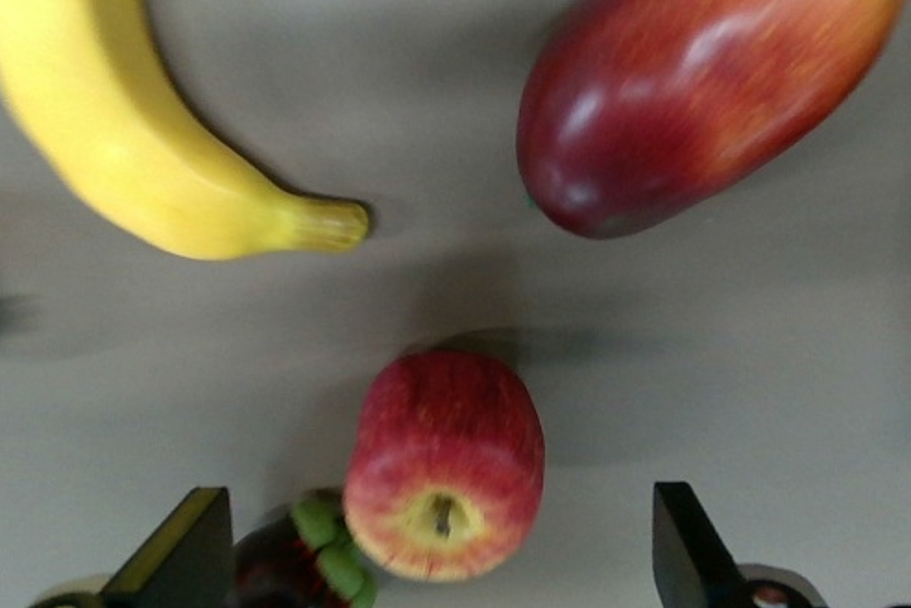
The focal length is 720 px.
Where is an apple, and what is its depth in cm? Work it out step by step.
Location: (444, 464)
Endpoints: (425, 580), (470, 354)
Size in pixels = sqrt((470 - 425)^2 + (580 - 354)^2) = 230 px
Actual size: about 7.5 cm
Distance from the camera = focal length * actual size / size in pixels = 720 * 7.5 / 230 = 23.5 cm
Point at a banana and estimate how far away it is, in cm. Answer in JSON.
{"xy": [71, 26], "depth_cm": 18.8}
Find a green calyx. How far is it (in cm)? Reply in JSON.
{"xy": [340, 570], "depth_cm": 27.9}
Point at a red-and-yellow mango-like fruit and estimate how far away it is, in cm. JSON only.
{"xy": [717, 37], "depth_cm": 16.4}
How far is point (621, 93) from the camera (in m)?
0.170
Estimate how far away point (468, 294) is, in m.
0.259
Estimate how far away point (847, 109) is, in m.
0.228
